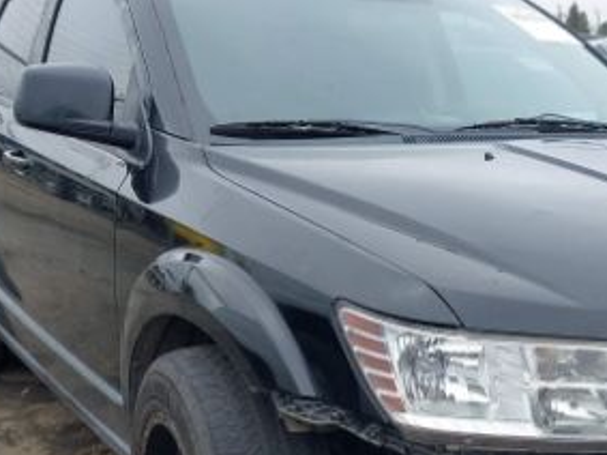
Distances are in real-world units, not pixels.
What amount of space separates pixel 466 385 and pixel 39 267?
7.61 ft

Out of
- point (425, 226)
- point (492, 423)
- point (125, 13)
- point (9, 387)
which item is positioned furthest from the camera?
point (9, 387)

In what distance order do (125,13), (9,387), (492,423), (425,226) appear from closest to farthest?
(492,423)
(425,226)
(125,13)
(9,387)

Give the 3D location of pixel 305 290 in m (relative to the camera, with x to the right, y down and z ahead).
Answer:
(0.00, 0.12, 2.08)

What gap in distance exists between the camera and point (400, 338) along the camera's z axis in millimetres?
1861

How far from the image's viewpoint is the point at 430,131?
289cm

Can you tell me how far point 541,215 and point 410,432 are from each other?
1.98 ft

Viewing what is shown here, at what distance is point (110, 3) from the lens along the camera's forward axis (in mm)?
3335

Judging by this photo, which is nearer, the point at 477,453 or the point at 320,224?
the point at 477,453

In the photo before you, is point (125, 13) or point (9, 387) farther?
point (9, 387)

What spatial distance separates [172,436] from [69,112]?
851 millimetres

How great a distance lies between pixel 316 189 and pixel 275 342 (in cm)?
39

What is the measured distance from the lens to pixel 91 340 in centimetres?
331

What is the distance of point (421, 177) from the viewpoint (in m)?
2.41

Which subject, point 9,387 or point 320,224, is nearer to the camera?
point 320,224

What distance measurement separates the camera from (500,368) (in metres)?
1.78

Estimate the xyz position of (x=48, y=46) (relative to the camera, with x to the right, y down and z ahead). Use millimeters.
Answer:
(-852, -604, 3863)

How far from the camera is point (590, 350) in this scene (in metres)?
1.76

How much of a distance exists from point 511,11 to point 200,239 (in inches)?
69.7

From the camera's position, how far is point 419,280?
74.3 inches

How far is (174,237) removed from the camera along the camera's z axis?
2603mm

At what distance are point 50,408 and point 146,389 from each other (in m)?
2.36

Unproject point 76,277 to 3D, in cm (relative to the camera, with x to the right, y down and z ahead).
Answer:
(-69, 16, 338)
